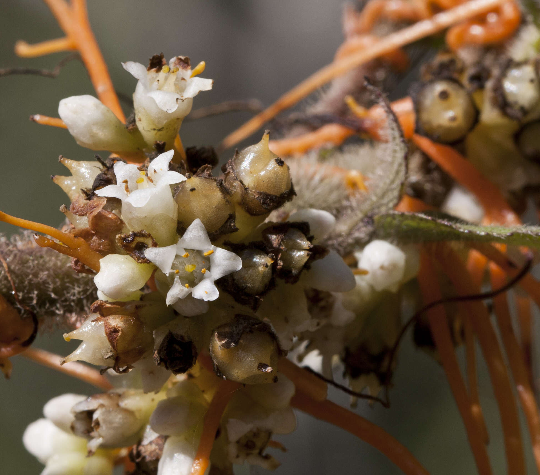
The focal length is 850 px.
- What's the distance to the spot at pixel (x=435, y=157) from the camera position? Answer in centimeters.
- about 4.6 cm
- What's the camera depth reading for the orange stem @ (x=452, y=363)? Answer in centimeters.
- about 4.3 cm
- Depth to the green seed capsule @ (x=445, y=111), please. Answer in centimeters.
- about 4.4 cm
